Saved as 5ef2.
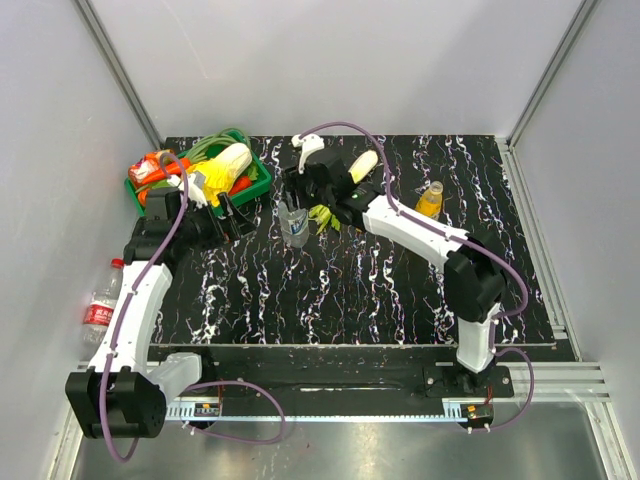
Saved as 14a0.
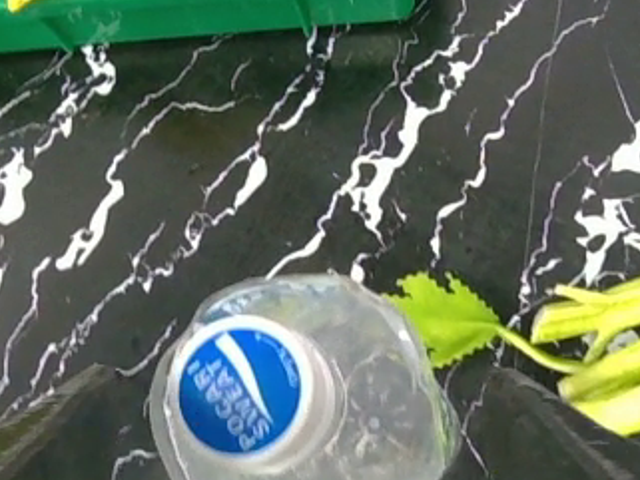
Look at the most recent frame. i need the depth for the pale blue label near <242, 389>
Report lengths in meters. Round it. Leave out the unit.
0.15
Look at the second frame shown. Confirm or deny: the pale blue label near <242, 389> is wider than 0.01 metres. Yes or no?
yes
